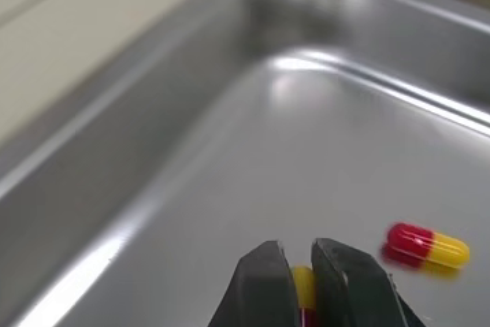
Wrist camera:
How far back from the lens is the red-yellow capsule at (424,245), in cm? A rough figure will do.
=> 13 cm from the camera.
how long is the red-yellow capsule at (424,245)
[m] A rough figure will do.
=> That's around 0.02 m.
